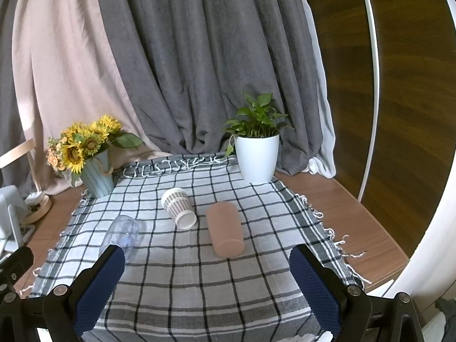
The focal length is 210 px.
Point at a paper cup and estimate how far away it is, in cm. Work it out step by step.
Pixel: (174, 200)
Edges: (167, 190), (193, 225)
Size in pixels = √((193 - 167)² + (225 - 190)²) = 44 px
Actual size ≈ 11.1 cm
Distance from the camera = focal length × actual size / size in pixels = 210 × 11.1 / 44 = 53.0 cm
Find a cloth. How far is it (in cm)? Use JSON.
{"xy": [183, 298], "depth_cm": 33.2}
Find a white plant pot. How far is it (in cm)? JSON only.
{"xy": [256, 154], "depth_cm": 58.7}
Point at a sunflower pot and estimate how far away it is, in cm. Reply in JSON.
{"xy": [96, 175], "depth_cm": 63.8}
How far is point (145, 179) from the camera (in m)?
0.767
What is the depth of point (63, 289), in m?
0.063
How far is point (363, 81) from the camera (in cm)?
37.2
